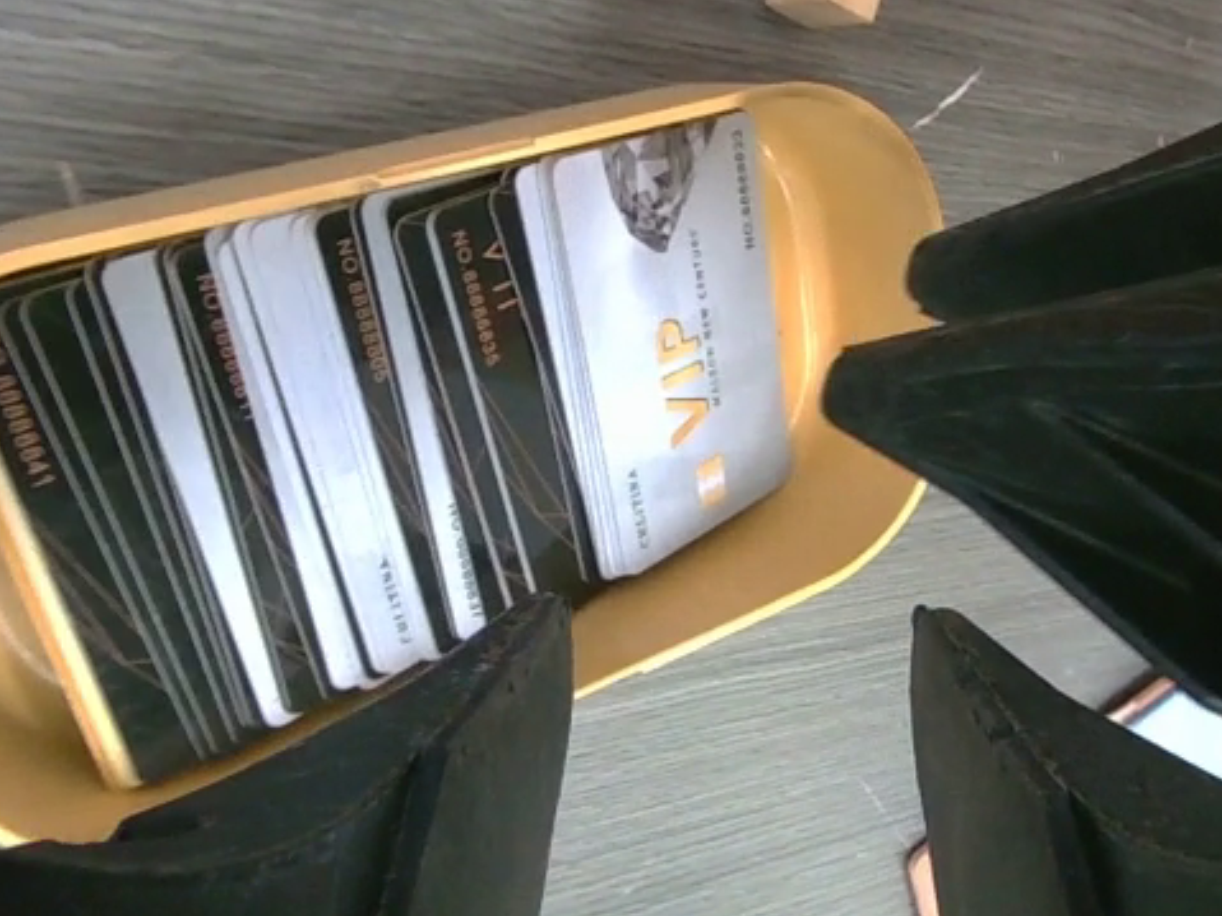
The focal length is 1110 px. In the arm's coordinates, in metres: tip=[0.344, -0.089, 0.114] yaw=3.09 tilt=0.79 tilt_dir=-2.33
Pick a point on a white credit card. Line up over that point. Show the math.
White credit card: at (662, 192)
Where the gripper would land: (519, 476)
Gap right in the image ~ 0.033 m
Gap up in the image ~ 0.052 m
Image right, in the arm's axes = (cos(yaw), sin(yaw)) = (cos(3.09), sin(3.09)) = (-0.999, 0.052)
Image up, in the arm's axes = (-sin(yaw), cos(yaw)) = (-0.052, -0.999)
Move = gap right * image right + gap up * image up = 0.033 * (-0.999, 0.052) + 0.052 * (-0.052, -0.999) = (-0.036, -0.050) m
New position = tip + move = (0.344, -0.089) + (-0.036, -0.050) = (0.308, -0.139) m
Length of the move = sqrt((-0.036)**2 + (-0.050)**2) = 0.062 m
Lined up before the move (within 0.02 m)? 0.062 >= 0.02, so no
